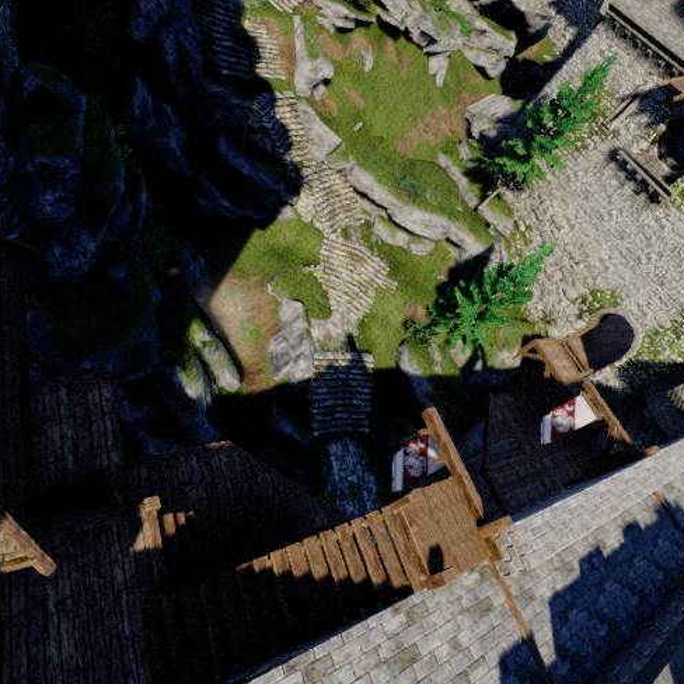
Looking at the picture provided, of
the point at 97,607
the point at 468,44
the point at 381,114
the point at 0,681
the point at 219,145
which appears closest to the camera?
the point at 0,681

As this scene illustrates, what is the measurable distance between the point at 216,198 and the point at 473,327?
15.8m

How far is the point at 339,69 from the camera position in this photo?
87.1ft

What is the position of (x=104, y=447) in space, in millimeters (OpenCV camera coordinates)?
(-6147, 2707, 11526)

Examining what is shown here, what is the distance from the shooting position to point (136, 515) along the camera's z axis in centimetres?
1027

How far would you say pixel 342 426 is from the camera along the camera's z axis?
76.1ft

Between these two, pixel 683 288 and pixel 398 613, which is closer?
pixel 398 613

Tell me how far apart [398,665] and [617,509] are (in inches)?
340

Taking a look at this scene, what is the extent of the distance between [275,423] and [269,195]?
12.3 meters

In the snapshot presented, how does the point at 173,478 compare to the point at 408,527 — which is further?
the point at 173,478

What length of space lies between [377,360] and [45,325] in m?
16.5

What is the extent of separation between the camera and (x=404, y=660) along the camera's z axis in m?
8.84

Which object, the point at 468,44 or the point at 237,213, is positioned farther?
the point at 468,44

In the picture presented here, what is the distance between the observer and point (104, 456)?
37.5 feet

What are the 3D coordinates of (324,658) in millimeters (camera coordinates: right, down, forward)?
(-325, 5566, 8110)

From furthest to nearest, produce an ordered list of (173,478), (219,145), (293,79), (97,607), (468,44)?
(468,44) > (293,79) > (219,145) > (173,478) > (97,607)

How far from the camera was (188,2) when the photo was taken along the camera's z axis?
1968cm

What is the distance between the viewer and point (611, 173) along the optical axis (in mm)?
27329

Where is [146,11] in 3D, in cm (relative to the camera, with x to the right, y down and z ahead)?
(-837, -1412, 1849)

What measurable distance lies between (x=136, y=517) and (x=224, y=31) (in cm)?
2261

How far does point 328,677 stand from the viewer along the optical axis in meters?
7.96

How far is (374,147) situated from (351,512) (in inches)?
853

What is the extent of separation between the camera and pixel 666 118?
2492 cm
